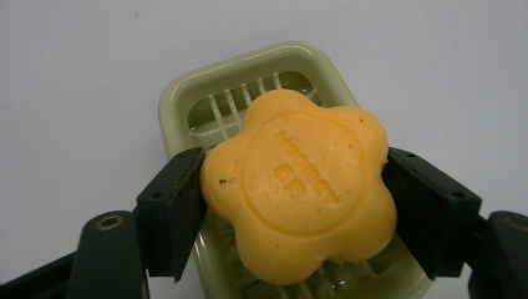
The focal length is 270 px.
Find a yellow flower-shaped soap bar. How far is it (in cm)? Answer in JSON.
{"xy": [294, 187], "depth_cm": 7.1}
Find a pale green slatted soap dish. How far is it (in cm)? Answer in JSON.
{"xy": [206, 100], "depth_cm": 13.2}
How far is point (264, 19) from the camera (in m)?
0.179
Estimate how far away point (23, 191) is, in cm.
14.1
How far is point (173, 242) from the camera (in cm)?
6.9
